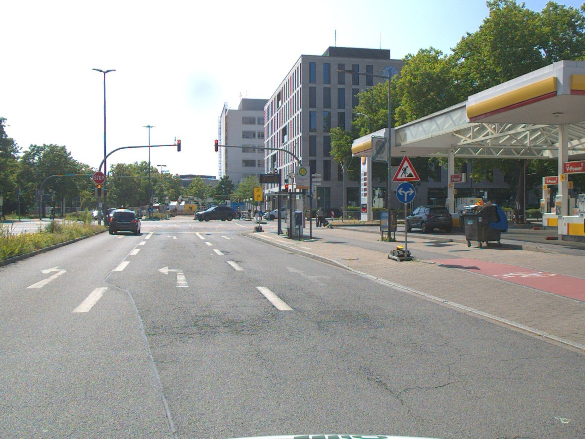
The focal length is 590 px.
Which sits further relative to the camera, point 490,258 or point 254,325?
point 490,258

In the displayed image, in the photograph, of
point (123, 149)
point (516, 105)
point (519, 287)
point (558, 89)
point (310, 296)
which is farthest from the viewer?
point (123, 149)

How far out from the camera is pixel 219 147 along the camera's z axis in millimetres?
45648

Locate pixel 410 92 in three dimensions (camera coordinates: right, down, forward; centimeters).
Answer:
(1060, -1088, 5281)

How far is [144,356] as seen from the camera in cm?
624

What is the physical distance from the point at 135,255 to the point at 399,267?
983 centimetres

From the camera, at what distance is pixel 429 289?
12094 millimetres

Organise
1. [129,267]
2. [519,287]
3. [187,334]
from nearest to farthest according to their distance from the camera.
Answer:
[187,334] → [519,287] → [129,267]

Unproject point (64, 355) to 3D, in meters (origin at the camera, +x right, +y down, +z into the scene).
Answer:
(-2.42, 1.37, 6.36)

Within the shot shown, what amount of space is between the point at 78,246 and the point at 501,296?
19.3 meters

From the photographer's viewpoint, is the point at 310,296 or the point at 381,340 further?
the point at 310,296

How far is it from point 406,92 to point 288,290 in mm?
45583

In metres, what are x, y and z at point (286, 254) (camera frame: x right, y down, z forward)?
(-0.21, 1.27, 22.76)

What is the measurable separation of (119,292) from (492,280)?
7.80 m

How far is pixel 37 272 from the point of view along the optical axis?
14527 mm

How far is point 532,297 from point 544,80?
12.1 m

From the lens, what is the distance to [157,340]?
7.16m

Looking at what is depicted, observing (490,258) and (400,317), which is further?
(490,258)

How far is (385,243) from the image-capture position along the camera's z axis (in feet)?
84.0

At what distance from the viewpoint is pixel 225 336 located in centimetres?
733

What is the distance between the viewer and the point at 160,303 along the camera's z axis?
9.88 meters

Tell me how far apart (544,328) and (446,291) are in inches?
143

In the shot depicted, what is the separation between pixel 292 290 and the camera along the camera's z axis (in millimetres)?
11854
